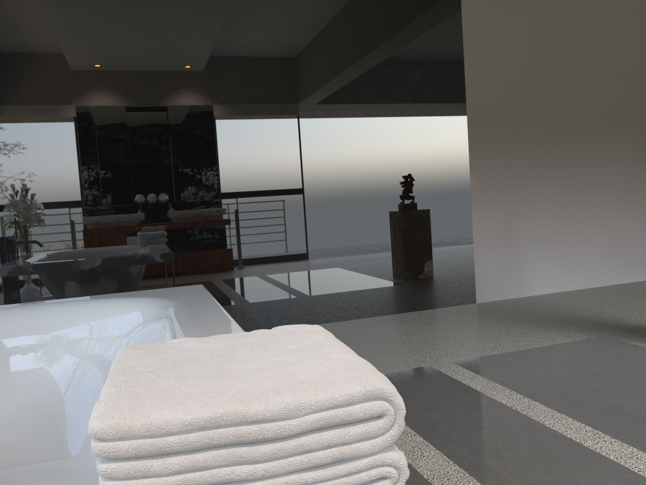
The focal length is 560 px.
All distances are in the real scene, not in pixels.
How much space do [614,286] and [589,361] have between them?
222cm

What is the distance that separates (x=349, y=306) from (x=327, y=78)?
1.56m

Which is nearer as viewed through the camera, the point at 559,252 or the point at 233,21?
the point at 233,21

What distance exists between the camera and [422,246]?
4037mm

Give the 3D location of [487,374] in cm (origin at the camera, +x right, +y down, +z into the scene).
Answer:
(74, 62, 252)

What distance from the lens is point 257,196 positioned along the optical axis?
144 inches

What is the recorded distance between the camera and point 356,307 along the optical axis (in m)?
3.90

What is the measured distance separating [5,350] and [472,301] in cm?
314

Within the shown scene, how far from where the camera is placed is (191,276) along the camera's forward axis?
11.6 ft

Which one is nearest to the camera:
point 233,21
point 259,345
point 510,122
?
point 259,345

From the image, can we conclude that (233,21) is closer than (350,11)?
Yes

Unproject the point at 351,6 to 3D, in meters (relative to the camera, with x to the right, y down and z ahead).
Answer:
(0.20, -1.57, 3.81)

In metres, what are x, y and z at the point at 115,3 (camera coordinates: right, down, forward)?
(-1.24, -1.40, 3.35)

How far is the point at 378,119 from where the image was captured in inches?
154

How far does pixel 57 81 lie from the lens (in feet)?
10.7

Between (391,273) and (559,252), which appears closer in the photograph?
(391,273)

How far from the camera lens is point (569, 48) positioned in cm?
437

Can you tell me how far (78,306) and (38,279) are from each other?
137 centimetres

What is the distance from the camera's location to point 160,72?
3.44 m

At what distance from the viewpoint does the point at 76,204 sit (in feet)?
10.9

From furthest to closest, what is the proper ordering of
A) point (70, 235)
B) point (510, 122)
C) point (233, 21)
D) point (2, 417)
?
1. point (510, 122)
2. point (233, 21)
3. point (70, 235)
4. point (2, 417)

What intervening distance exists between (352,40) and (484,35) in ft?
3.43

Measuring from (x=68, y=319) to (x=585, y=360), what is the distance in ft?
7.44
